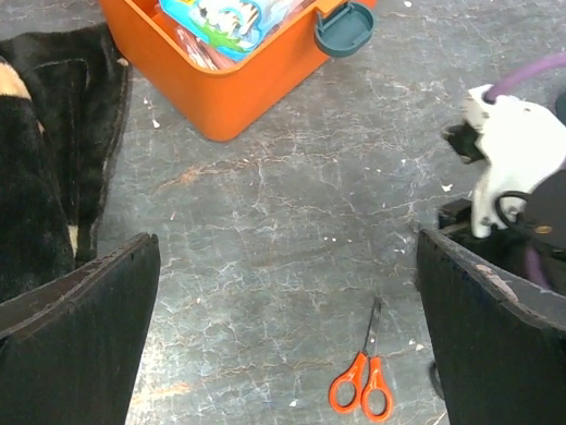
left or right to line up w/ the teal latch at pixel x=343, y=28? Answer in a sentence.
Horizontally, the teal latch at pixel x=343, y=28 is offset from the gripper to the right.
